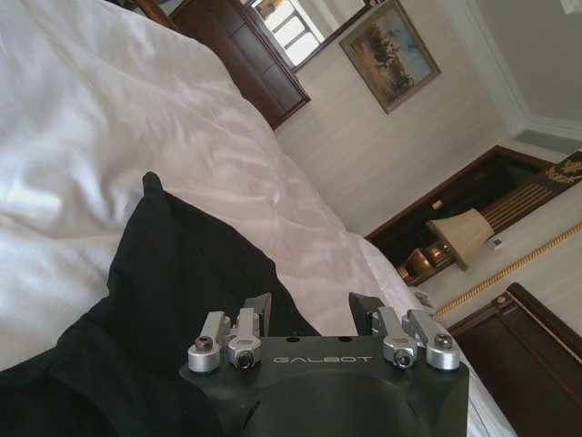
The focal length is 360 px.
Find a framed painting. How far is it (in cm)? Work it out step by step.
Location: (386, 50)
Endpoints: (366, 18), (416, 92)
Size in the image = √((416 - 366)² + (92 - 18)²) = 89 px
Physical size ≈ 81.3 cm
Distance = focal length × physical size / size in the image = 360 × 81.3 / 89 = 328.9 cm
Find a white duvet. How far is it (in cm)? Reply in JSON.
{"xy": [112, 97], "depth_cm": 40.8}
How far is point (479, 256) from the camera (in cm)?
264.7
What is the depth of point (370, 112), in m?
3.486
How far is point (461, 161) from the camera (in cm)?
370.4
